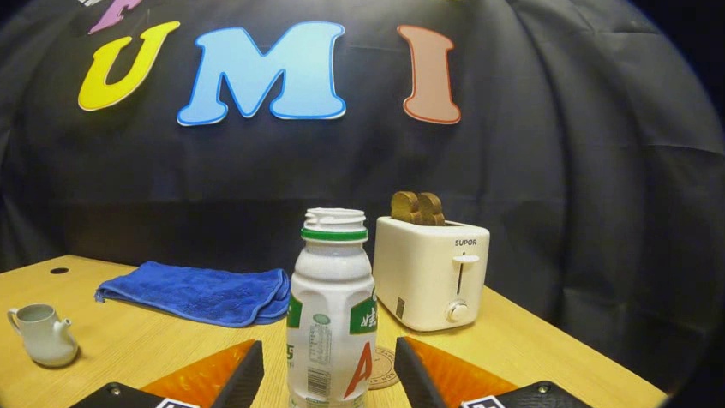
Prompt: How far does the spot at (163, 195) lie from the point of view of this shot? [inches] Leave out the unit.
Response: 18.8

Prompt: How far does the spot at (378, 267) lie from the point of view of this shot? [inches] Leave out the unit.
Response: 18.7

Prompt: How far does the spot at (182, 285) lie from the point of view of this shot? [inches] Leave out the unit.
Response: 14.2

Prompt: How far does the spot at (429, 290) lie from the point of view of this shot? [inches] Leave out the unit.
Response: 13.3

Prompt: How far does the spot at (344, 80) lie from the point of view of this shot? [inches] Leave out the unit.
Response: 21.3

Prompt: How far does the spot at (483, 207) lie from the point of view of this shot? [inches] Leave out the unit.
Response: 24.8

